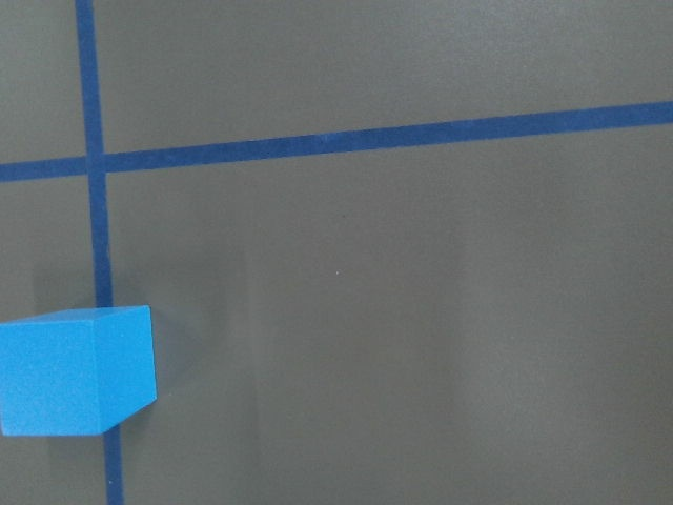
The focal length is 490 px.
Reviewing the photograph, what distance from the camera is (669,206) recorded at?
222 mm

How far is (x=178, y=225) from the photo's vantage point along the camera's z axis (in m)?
0.26

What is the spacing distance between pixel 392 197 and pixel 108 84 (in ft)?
0.54

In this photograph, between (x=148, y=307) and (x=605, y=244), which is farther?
(x=148, y=307)

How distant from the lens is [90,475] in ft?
0.87

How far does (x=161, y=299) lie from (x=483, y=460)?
18.3 cm

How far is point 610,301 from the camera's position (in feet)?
0.74

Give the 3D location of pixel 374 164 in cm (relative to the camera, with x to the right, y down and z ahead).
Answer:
(1.9, -4.3, 24.0)

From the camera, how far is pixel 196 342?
0.26 meters

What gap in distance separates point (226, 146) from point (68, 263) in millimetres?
109

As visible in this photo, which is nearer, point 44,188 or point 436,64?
point 436,64

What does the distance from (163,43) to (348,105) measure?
0.341ft

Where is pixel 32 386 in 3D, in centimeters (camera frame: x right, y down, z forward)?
(-13.3, 5.9, 21.1)

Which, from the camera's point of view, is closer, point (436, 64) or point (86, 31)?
point (436, 64)

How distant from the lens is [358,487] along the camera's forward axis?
24.6 cm

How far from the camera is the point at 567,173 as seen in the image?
0.23 m

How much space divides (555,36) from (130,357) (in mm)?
255

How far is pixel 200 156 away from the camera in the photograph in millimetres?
253

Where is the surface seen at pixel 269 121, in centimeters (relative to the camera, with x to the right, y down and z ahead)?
(-3.4, -6.6, 24.7)

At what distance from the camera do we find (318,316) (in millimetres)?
246

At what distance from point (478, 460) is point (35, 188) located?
27.4 centimetres
